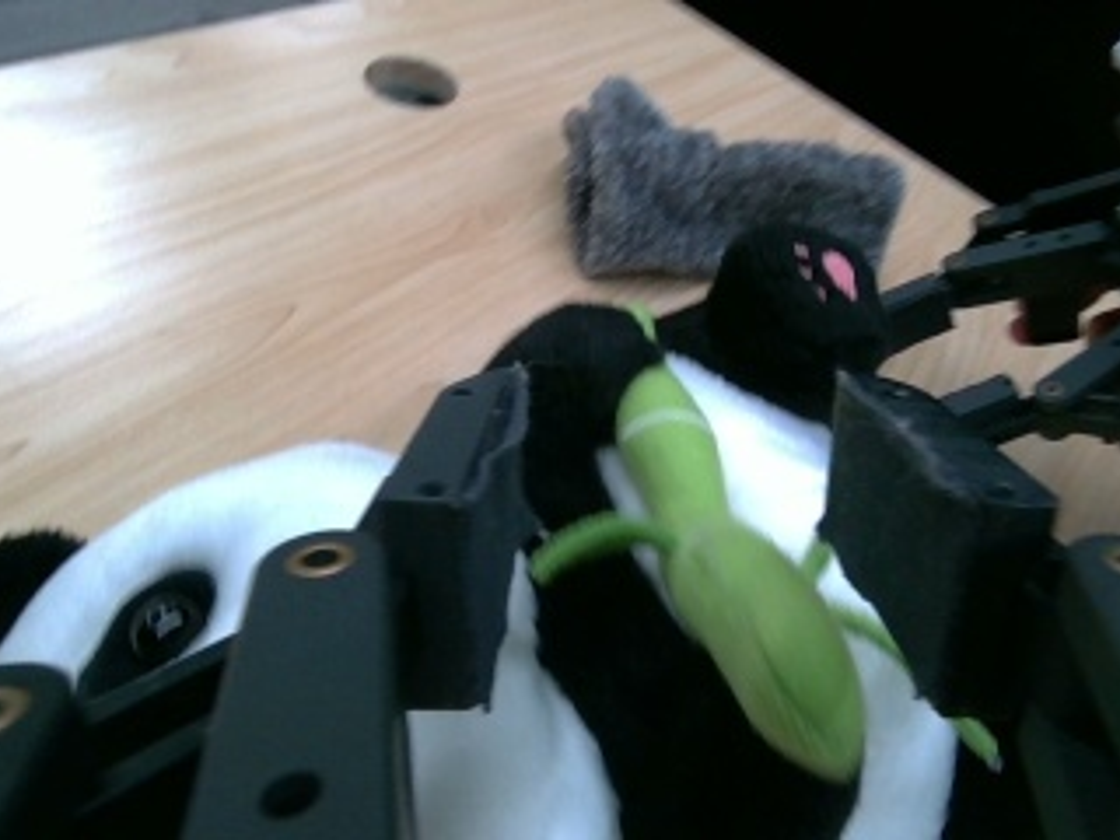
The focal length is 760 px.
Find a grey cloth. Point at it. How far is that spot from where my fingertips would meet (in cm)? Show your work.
Where the fingertips would meet: pixel (667, 470), depth ≈ 11.4 cm
Grey cloth: pixel (670, 190), depth ≈ 33.0 cm
Ahead = object depth - fingertip depth = 33.0 - 11.4 = 21.6 cm
Right of the fingertips ≈ 2.0 cm
Down from the fingertips ≈ -10.7 cm
Distance = √(ahead² + right² + down²) = √(21.6² + 2.0² + (-10.7)²) = 24.2 cm
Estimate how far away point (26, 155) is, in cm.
30.2
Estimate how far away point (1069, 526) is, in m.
0.33
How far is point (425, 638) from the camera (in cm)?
7.9
